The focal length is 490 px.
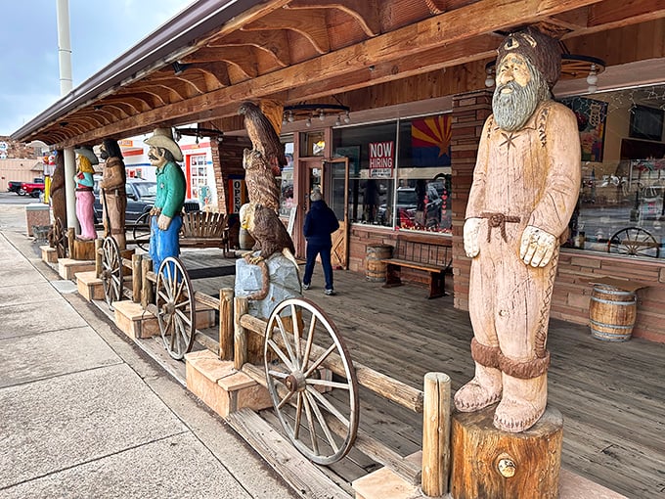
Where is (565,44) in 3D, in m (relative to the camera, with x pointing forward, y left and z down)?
(4.62, -2.22, -1.95)

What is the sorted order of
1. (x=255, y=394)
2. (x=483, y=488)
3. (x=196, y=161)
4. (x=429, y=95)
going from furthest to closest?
(x=196, y=161) > (x=429, y=95) > (x=255, y=394) > (x=483, y=488)

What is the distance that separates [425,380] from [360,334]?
2.95 metres

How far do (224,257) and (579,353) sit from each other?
721cm

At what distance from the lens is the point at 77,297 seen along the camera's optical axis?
259 inches

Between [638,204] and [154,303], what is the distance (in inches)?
203

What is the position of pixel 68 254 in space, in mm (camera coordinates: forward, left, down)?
(8023, 4356, 89)

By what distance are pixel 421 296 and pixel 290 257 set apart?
10.9ft

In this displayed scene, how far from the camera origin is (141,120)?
18.0 ft

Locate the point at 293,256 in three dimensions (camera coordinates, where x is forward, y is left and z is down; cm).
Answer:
(371, 30, 6)

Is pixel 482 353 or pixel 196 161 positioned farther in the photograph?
pixel 196 161

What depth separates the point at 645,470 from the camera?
106 inches

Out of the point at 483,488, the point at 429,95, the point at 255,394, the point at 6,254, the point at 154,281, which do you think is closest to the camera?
the point at 483,488

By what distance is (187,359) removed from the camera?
12.1 ft

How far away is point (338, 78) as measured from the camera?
345cm

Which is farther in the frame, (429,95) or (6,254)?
(6,254)

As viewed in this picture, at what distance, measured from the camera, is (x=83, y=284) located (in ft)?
21.2

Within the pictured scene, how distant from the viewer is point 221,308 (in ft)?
11.3

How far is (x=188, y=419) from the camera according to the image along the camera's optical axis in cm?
333

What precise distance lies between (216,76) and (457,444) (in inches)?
125

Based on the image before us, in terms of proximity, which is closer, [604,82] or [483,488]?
[483,488]

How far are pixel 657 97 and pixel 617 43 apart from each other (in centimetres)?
85

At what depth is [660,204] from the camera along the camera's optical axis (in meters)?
5.01
